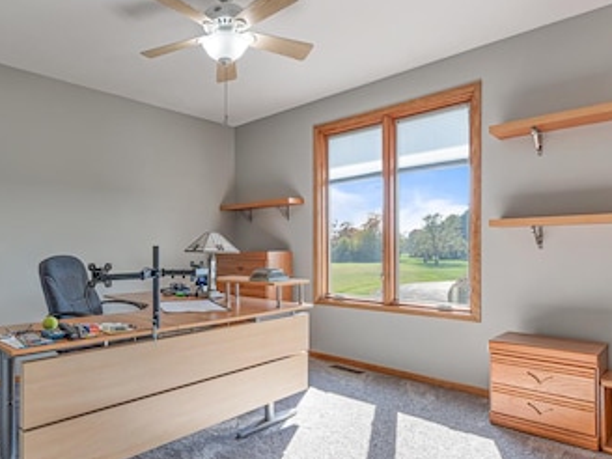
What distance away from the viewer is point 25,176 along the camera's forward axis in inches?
149

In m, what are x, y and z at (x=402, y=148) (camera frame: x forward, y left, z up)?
(4.65, -0.85, 0.77)

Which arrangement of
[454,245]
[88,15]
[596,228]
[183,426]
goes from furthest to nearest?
[454,245] → [596,228] → [88,15] → [183,426]

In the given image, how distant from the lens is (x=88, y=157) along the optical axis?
4.31 m

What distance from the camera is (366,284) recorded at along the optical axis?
16.0 ft

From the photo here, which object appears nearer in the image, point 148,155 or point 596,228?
point 596,228

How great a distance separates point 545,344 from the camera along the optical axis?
136 inches

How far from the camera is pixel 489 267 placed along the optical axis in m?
4.05

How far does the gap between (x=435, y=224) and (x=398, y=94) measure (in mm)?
1283

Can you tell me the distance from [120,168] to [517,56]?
12.1ft

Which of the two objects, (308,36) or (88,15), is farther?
(308,36)

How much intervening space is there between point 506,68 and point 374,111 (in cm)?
118

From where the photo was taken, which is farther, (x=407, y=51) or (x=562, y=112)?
(x=407, y=51)

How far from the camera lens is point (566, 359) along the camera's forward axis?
322 cm

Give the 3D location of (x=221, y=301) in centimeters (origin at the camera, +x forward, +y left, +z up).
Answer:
(318, 64, -52)

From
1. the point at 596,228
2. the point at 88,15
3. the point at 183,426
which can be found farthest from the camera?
the point at 596,228

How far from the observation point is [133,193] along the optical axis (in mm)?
4722

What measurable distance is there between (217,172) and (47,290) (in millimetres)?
3175

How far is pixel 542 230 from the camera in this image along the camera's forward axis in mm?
3795

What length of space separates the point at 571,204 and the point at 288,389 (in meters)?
2.43

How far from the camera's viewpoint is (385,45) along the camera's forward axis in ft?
12.8

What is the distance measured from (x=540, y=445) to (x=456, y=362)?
3.52ft

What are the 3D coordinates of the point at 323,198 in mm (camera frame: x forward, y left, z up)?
(5180, -127, 337)
